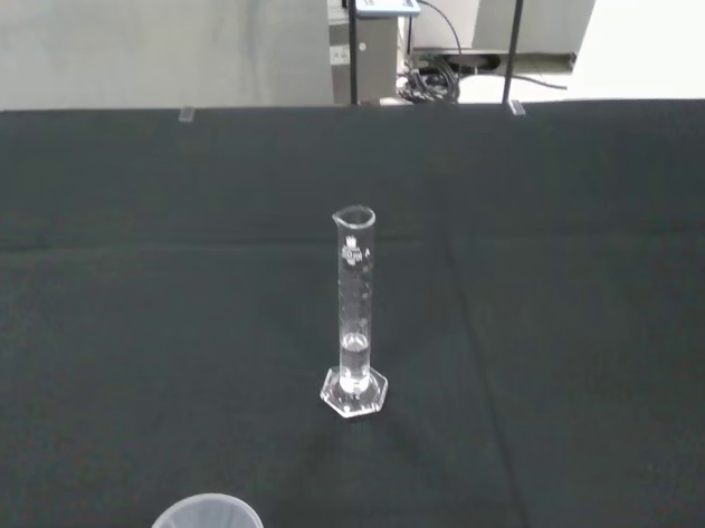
Compute the depth of the spot at pixel column 305, row 138 in camera coordinates. [centimeters] Round it. Answer in a sentence.
The camera sees the spot at pixel column 305, row 138 at a depth of 97 centimetres.

Estimate the camera's range to the spot at pixel column 163, row 487. [centimeters] Round it. Answer in a sentence.
The spot at pixel column 163, row 487 appears at a camera distance of 54 centimetres.

At what distance from the camera does the spot at pixel column 86, row 46 appear (centimeters)? Round it. Answer in a sentence.
Looking through the camera, the spot at pixel column 86, row 46 is about 148 centimetres away.

Say how far the spot at pixel column 658, row 258 is from the spot at pixel column 163, row 487. [centimeters] Round it. Answer in a sentence.
The straight-line distance between the spot at pixel column 658, row 258 and the spot at pixel column 163, row 487 is 57 centimetres.

Measured from the camera, is the spot at pixel column 464, row 69 farther than the spot at pixel column 149, row 37?
Yes.

What is the direct line distance between the spot at pixel column 149, row 37 and the spot at pixel column 464, row 69 (centimeters)? Round it. Answer in a sentence.
The straight-line distance between the spot at pixel column 149, row 37 and the spot at pixel column 464, row 69 is 157 centimetres.

Going by depth from the camera, is the spot at pixel column 658, row 258 the nearer one relative to the spot at pixel column 612, row 164?
Yes.

